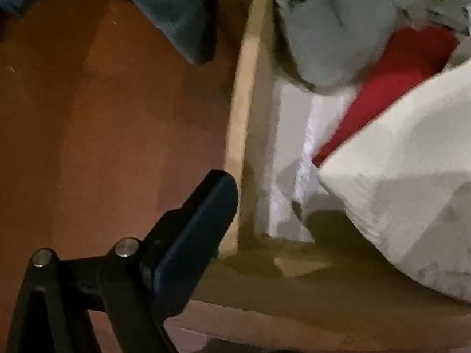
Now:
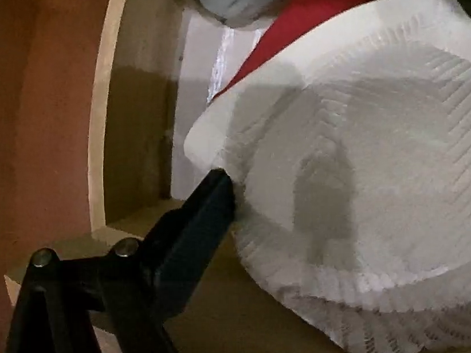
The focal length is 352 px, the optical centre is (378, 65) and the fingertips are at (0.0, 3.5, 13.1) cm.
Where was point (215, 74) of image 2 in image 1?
[308, 133]
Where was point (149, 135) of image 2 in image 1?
[258, 182]
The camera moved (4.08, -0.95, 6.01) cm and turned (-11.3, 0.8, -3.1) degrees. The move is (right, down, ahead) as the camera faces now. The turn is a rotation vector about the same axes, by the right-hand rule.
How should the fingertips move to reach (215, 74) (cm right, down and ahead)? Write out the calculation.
Match in image 1: (308, 133)
Lens distortion: too large to triangulate
Estimated depth ~ 19.3 cm
Right of the camera ~ -9.6 cm
Down from the camera ~ 0.5 cm
Offset = (right, down, depth) - fingertips = (-9.6, 0.5, 19.3) - (0.0, 3.5, 13.1) = (-9.6, -3.0, 6.2) cm
Between the fingers? no
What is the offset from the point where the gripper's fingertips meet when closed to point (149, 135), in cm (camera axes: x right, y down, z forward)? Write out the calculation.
Match in image 1: (258, 182)
Lens distortion: too large to triangulate
Estimated depth ~ 15.7 cm
Right of the camera ~ -12.3 cm
Down from the camera ~ 3.7 cm
Offset = (right, down, depth) - fingertips = (-12.3, 3.7, 15.7) - (0.0, 3.5, 13.1) = (-12.3, 0.2, 2.6) cm
Between the fingers? no
